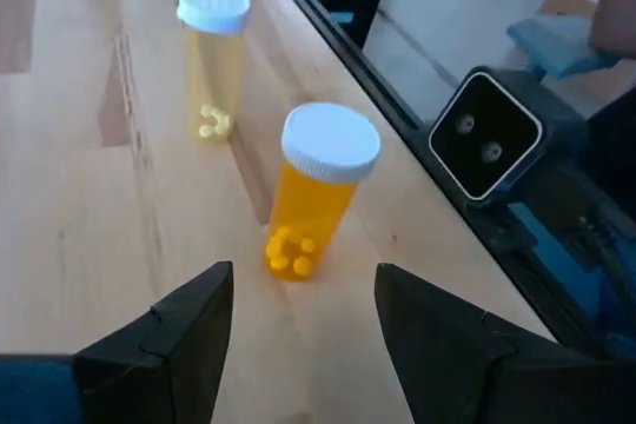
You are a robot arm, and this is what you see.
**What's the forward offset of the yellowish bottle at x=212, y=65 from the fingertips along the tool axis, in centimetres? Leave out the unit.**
6.8

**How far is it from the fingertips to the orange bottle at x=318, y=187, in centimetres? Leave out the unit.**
2.7

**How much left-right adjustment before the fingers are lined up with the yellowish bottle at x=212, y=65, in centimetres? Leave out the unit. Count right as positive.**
-3.6

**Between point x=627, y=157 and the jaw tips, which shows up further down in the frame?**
the jaw tips

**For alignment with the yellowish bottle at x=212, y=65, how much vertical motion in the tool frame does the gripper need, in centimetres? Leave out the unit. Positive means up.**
6.0

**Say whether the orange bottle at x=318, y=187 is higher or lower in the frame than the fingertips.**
higher

